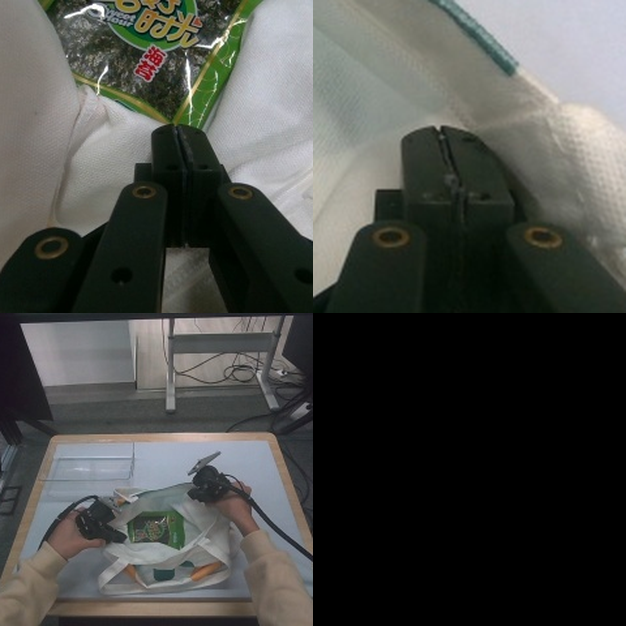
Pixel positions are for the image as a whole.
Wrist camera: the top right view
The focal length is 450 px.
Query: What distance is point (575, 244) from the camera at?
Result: 7.5 cm
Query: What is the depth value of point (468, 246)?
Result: 8.1 cm
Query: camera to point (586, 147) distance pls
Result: 8.4 cm
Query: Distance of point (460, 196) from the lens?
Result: 8.3 cm
